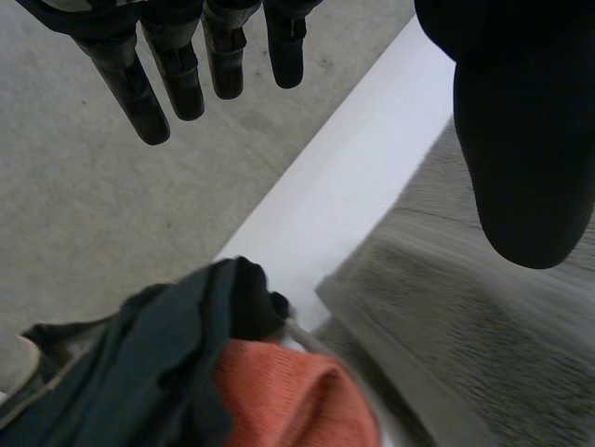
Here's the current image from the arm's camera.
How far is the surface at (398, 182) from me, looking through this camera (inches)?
14in
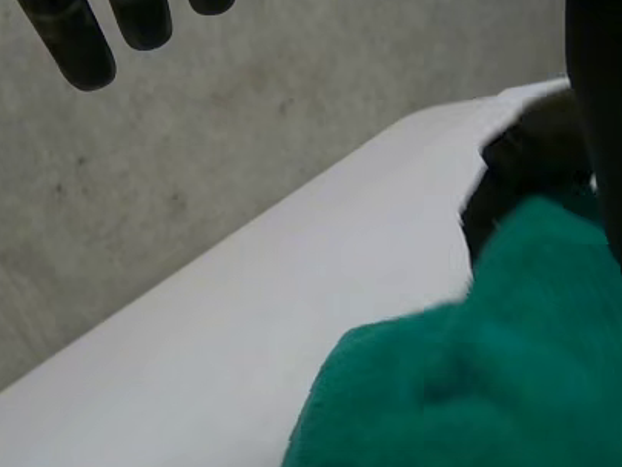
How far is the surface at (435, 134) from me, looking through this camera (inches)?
31in
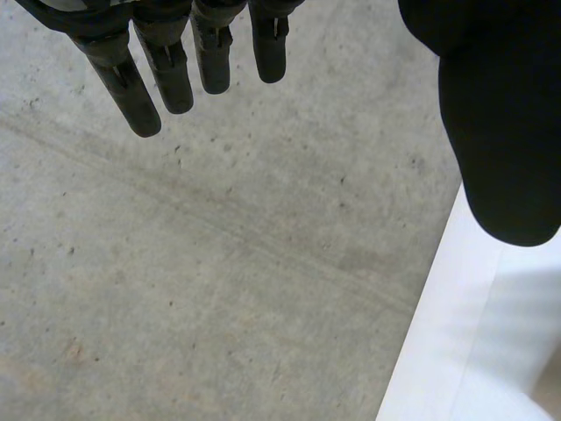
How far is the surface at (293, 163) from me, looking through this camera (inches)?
21in
